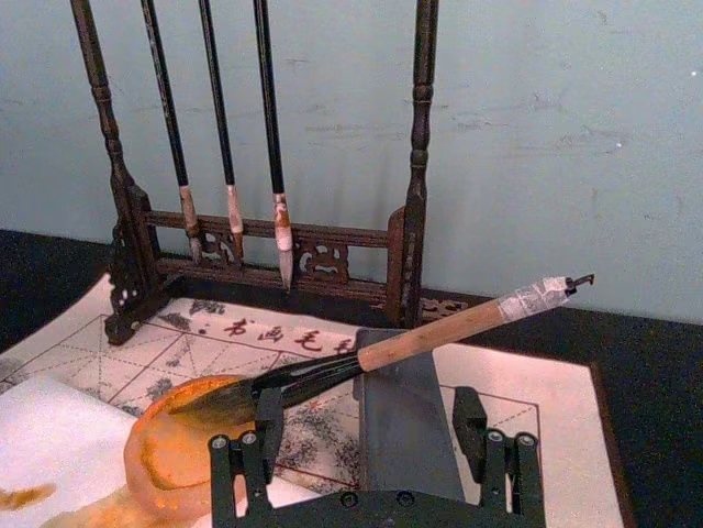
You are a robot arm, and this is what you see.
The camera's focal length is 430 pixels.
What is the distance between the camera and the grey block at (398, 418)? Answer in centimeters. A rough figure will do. 22
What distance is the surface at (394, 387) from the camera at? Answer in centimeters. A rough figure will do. 24
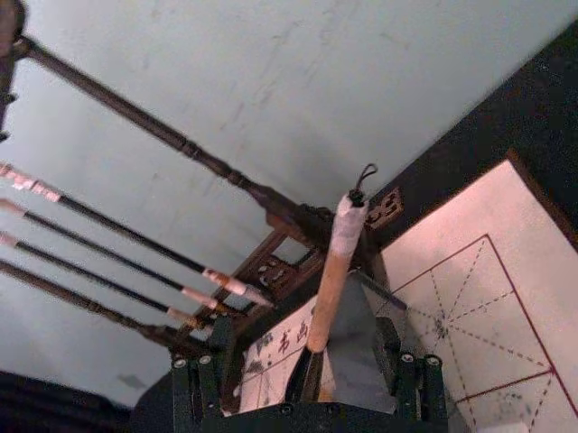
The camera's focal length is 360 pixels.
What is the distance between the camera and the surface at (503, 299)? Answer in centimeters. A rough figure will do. 22
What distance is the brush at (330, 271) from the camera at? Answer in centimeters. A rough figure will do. 20
